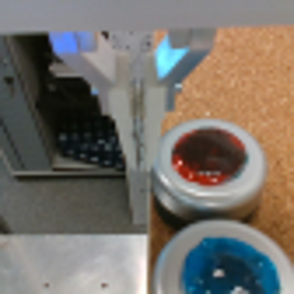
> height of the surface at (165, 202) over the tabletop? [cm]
It's 2.2 cm up.
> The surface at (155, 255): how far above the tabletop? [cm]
Its height is 0.0 cm.
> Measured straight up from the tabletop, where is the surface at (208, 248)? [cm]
Its height is 4.6 cm.
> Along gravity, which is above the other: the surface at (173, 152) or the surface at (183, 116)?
It's the surface at (173, 152).
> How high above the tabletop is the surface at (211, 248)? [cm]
Its height is 4.6 cm.
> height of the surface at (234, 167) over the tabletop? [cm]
It's 4.0 cm up.
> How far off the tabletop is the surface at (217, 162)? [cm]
Its height is 4.1 cm.
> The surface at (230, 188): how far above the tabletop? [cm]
It's 3.7 cm up.
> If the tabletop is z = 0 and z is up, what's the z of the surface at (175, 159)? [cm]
It's 4.0 cm up.
